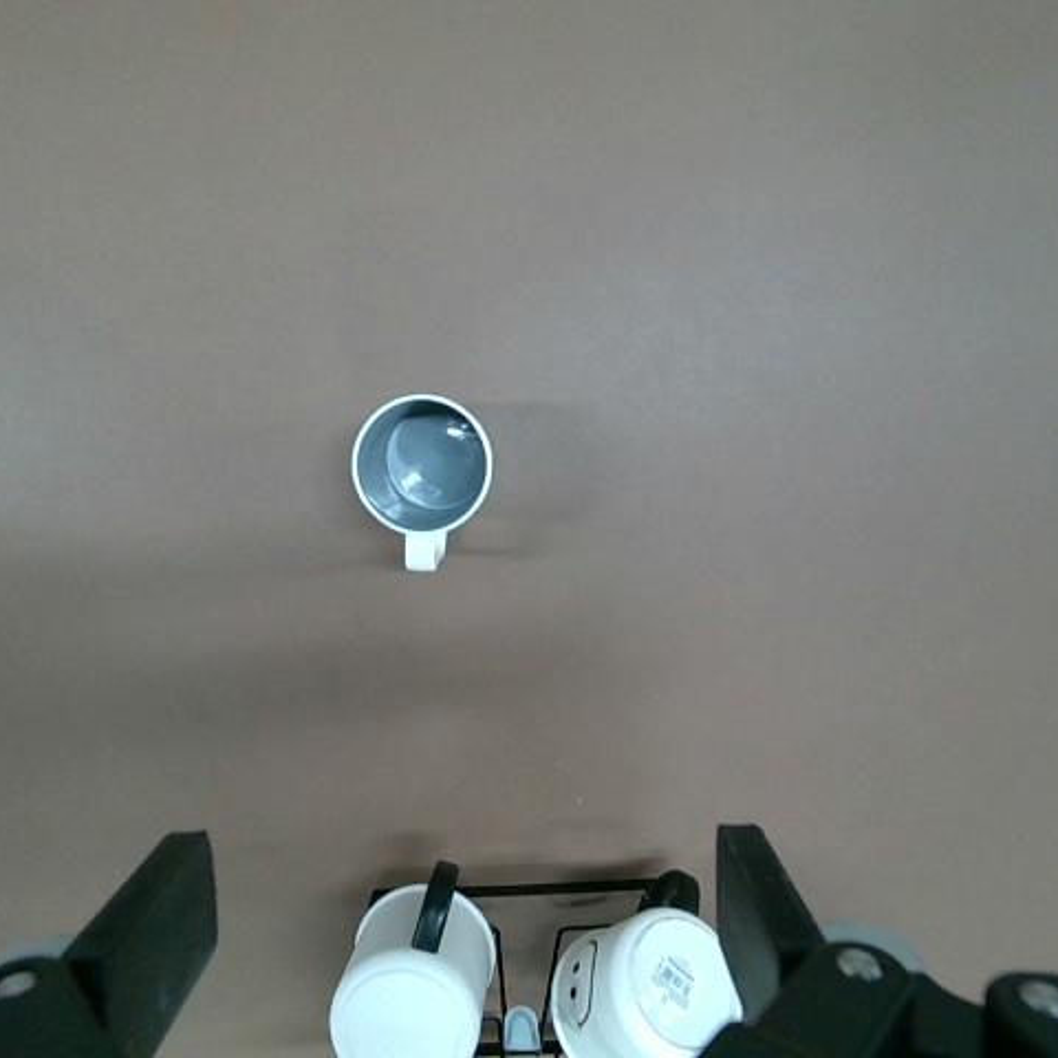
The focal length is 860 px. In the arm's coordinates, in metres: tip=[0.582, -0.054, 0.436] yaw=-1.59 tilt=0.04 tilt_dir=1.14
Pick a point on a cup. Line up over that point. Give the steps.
Cup: pixel (422, 452)
Where the gripper would land: (525, 554)
Offset right in the image ≈ -0.070 m
Offset up in the image ≈ 0.072 m
Image right, in the arm's axes = (cos(yaw), sin(yaw)) = (cos(-1.59), sin(-1.59)) = (-0.019, -1.000)
Image up, in the arm's axes = (-sin(yaw), cos(yaw)) = (1.000, -0.019)
Move = offset right × image right + offset up × image up = -0.070 × (-0.019, -1.000) + 0.072 × (1.000, -0.019) = (0.073, 0.069) m
New position = tip + move = (0.582, -0.054) + (0.073, 0.069) = (0.655, 0.015) m
Distance to move = √(0.073² + 0.069²) = 0.100 m
Already lined up (within 0.02 m)? 0.100 ≥ 0.02, so no
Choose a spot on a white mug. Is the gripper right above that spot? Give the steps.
White mug: pixel (642, 986)
Where the gripper would land: (525, 554)
Offset right in the image ≈ 0.067 m
Offset up in the image ≈ -0.222 m
Image right, in the arm's axes = (cos(yaw), sin(yaw)) = (cos(-1.59), sin(-1.59)) = (-0.019, -1.000)
Image up, in the arm's axes = (-sin(yaw), cos(yaw)) = (1.000, -0.019)
Move = offset right × image right + offset up × image up = 0.067 × (-0.019, -1.000) + (-0.222) × (1.000, -0.019) = (-0.223, -0.063) m
New position = tip + move = (0.582, -0.054) + (-0.223, -0.063) = (0.359, -0.117) m
Distance to move = √((-0.223)² + (-0.063)²) = 0.232 m
Lined up (within 0.02 m)? 0.232 ≥ 0.02, so no
